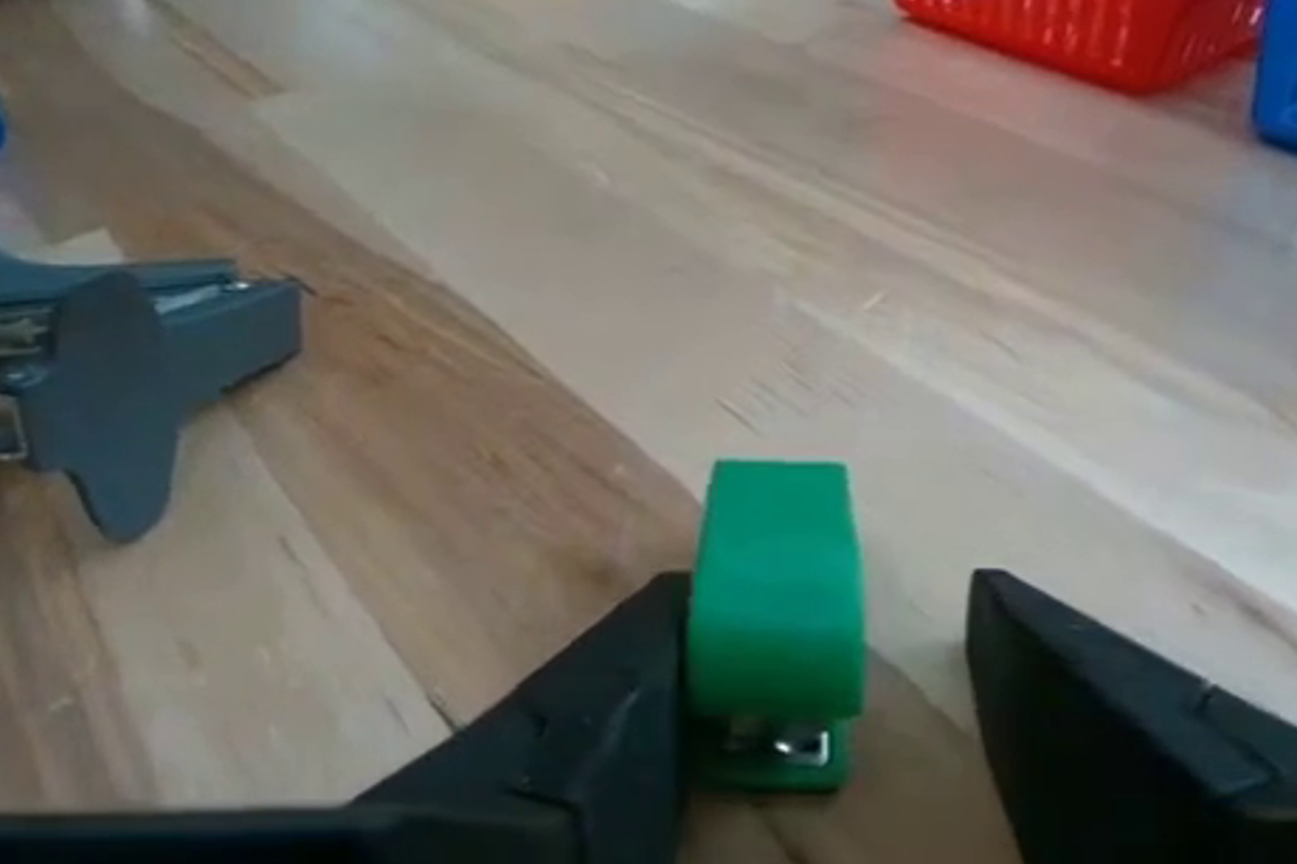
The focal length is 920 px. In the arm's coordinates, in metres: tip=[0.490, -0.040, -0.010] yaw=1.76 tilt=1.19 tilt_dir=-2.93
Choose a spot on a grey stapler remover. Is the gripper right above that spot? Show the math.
Grey stapler remover: at (49, 367)
Going straight down, the gripper lands at: (843, 608)
Error right in the picture ≈ -0.094 m
Error up in the picture ≈ 0.019 m
Picture right, in the arm's axes = (cos(yaw), sin(yaw)) = (cos(1.76), sin(1.76)) = (-0.188, 0.982)
Picture up, in the arm's axes = (-sin(yaw), cos(yaw)) = (-0.982, -0.188)
Move = error right · picture right + error up · picture up = -0.094 · (-0.188, 0.982) + 0.019 · (-0.982, -0.188) = (-0.001, -0.096) m
New position = tip + move = (0.490, -0.040) + (-0.001, -0.096) = (0.489, -0.136) m
Distance to move = √((-0.001)² + (-0.096)²) = 0.096 m
Lined up (within 0.02 m)? 0.096 ≥ 0.02, so no
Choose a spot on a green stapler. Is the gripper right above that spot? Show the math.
Green stapler: at (775, 614)
Going straight down, the gripper lands at: (843, 608)
Error right in the picture ≈ -0.007 m
Error up in the picture ≈ -0.014 m
Picture right, in the arm's axes = (cos(yaw), sin(yaw)) = (cos(1.76), sin(1.76)) = (-0.188, 0.982)
Picture up, in the arm's axes = (-sin(yaw), cos(yaw)) = (-0.982, -0.188)
Move = error right · picture right + error up · picture up = -0.007 · (-0.188, 0.982) + (-0.014) · (-0.982, -0.188) = (0.015, -0.004) m
New position = tip + move = (0.490, -0.040) + (0.015, -0.004) = (0.505, -0.044) m
Distance to move = √(0.015² + (-0.004)²) = 0.016 m
Lined up (within 0.02 m)? 0.016 < 0.02, so yes
